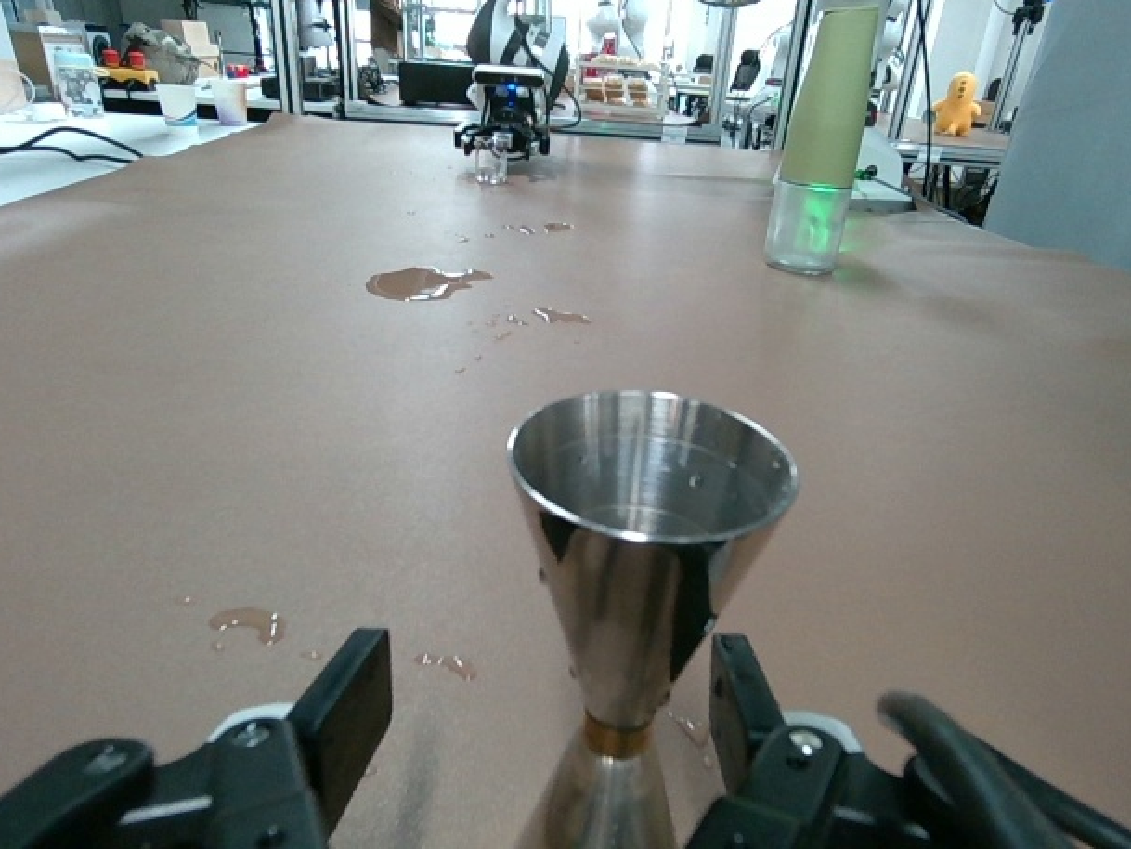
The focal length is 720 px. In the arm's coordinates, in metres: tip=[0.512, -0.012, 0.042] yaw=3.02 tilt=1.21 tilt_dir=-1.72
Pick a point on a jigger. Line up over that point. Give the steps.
Jigger: at (649, 517)
Where the gripper would land: (549, 683)
Gap right in the image ≈ 0.018 m
Gap up in the image ≈ -0.006 m, ignoring height (the point only appears above the landing spot because of the viewpoint)
Image right, in the arm's axes = (cos(yaw), sin(yaw)) = (cos(3.02), sin(3.02)) = (-0.993, 0.121)
Image up, in the arm's axes = (-sin(yaw), cos(yaw)) = (-0.121, -0.993)
Move = gap right × image right + gap up × image up = 0.018 × (-0.993, 0.121) + (-0.006) × (-0.121, -0.993) = (-0.017, 0.008) m
Goal = tip + move = (0.512, -0.012) + (-0.017, 0.008) = (0.495, -0.004) m
Length of the move = √((-0.017)² + 0.008²) = 0.019 m
Already lined up (within 0.02 m)? 0.019 < 0.02, so yes
